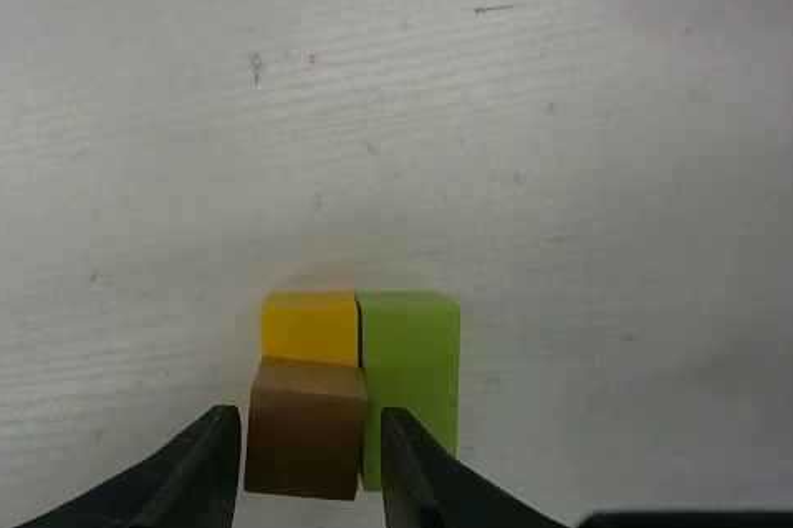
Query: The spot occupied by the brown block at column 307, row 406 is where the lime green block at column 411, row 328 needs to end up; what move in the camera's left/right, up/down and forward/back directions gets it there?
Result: Left by 25 millimetres, down by 17 millimetres, back by 19 millimetres.
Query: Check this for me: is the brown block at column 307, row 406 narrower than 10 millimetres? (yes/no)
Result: No.
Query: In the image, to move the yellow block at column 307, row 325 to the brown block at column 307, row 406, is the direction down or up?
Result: Down.
